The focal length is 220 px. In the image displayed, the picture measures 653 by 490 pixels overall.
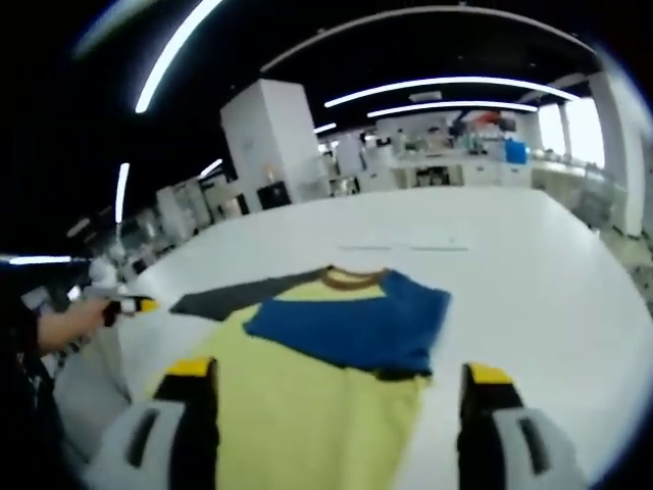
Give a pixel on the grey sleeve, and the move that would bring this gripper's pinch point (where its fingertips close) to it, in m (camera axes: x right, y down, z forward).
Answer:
(230,296), offset (-0.255, 0.019, 0.325)

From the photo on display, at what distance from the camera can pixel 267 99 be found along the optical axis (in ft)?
6.798

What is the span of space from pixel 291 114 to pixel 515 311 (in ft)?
10.698

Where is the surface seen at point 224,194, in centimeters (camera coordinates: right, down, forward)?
(-300.3, -190.7, 507.1)

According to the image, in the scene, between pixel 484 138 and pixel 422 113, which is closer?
pixel 484 138

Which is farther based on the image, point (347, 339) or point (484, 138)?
point (484, 138)

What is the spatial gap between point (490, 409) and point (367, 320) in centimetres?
23.7

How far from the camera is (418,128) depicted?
5019mm

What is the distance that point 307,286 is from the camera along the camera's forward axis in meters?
0.405

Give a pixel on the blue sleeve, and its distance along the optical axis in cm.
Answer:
[357, 322], 28.8 cm

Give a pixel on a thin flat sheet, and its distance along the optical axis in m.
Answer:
[403,247], 0.458 m

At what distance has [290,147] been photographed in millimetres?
2531

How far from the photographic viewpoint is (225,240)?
1.004 meters

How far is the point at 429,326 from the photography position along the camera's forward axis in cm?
24.2

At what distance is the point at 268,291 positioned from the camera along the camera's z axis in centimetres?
42.9

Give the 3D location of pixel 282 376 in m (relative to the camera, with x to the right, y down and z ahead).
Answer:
(-0.066, 0.139, 0.236)

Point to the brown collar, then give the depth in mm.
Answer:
(352, 276), 400 mm

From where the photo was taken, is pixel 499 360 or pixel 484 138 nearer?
pixel 499 360

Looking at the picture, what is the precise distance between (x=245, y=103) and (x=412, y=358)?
325.8cm

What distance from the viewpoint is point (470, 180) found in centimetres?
173.8

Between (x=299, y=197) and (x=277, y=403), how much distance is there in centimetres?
278.8

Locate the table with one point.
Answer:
(531, 286)
